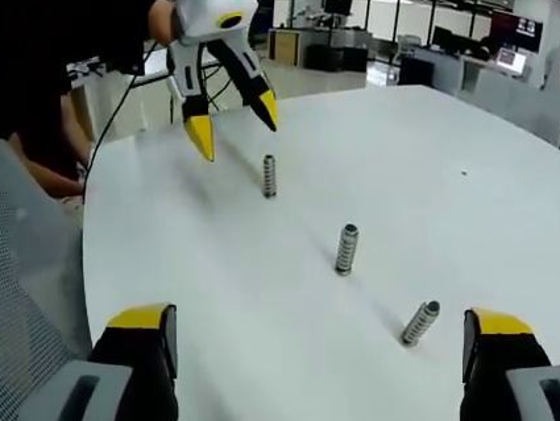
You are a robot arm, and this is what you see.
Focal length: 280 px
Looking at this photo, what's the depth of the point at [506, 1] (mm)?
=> 2702 mm
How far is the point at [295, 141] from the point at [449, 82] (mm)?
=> 3928 mm
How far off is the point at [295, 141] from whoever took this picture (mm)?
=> 502 mm
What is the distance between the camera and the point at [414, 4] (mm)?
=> 4058 mm
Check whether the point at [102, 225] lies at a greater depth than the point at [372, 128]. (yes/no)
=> no
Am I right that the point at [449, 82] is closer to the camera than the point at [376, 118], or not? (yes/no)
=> no
